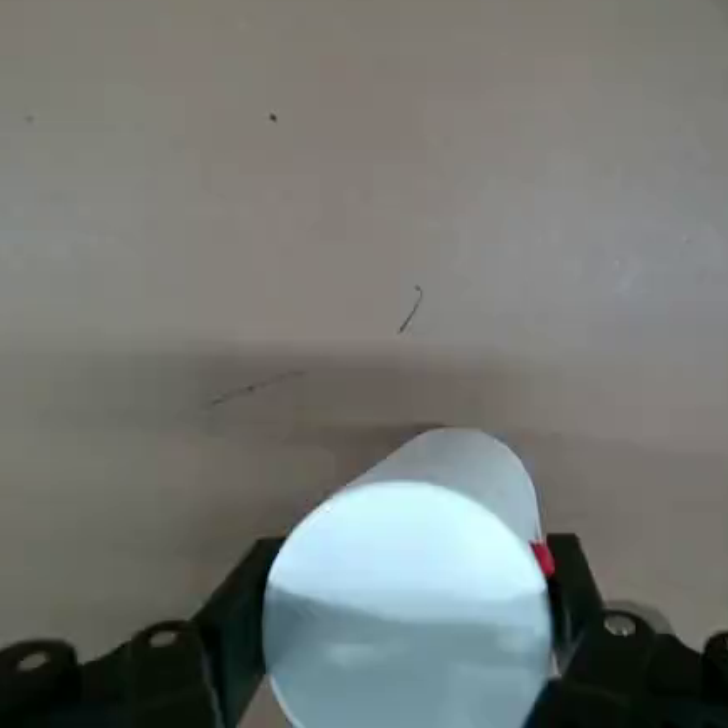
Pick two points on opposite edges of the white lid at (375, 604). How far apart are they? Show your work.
Physical size ≈ 5.4 cm
Endpoints: (264, 604), (547, 604)
Apparent size = 547 − 264 = 283 px
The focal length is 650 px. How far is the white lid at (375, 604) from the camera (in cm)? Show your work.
Depth = focal length × physical size / apparent size = 650 × 5.4 / 283 = 12.4 cm
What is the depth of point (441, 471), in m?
0.140
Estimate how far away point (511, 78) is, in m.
0.257
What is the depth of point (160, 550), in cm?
26.5
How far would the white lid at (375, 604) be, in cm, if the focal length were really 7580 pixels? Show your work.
Depth = focal length × physical size / apparent size = 7580 × 5.4 / 283 = 144.6 cm
